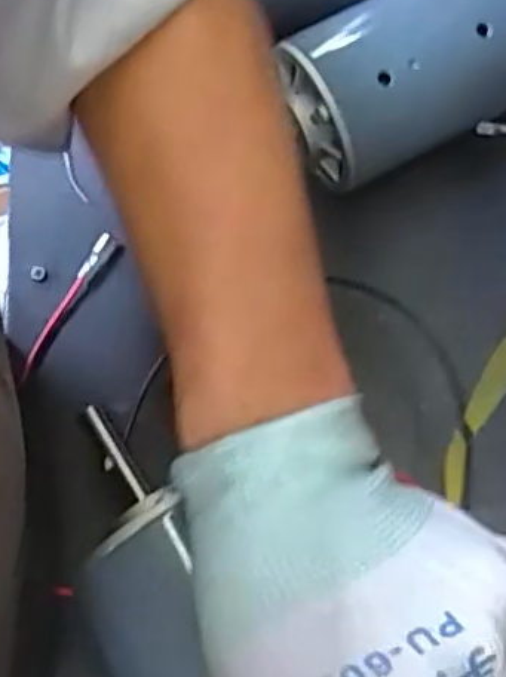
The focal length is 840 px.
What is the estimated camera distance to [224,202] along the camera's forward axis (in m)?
0.268

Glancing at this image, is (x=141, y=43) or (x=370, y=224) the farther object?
(x=370, y=224)

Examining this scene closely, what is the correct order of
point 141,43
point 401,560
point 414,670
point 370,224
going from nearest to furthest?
point 414,670
point 401,560
point 141,43
point 370,224

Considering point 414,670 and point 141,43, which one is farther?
point 141,43

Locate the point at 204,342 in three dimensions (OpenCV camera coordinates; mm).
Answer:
(-15, 1, 254)

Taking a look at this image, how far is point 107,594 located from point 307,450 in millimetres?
94

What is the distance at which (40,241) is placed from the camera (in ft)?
1.352

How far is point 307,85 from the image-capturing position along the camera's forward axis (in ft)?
1.175

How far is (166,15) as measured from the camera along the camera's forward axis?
262 millimetres

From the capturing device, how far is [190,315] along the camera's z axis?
0.256 m

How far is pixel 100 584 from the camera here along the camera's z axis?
290mm

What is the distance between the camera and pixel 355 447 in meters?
0.256

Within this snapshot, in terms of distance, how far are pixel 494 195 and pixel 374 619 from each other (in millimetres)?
244

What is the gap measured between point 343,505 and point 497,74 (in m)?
0.224

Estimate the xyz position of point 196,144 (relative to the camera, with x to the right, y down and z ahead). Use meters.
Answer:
(-0.018, -0.062, 0.267)

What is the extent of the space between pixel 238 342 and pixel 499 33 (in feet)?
0.651

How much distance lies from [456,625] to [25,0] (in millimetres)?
199

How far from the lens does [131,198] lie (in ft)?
0.894

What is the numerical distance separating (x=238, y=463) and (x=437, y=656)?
7.2cm

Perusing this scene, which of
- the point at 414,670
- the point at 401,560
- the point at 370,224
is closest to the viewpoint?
the point at 414,670

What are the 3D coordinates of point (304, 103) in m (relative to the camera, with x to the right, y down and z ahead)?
(0.023, -0.104, 0.365)

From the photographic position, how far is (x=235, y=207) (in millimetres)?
269
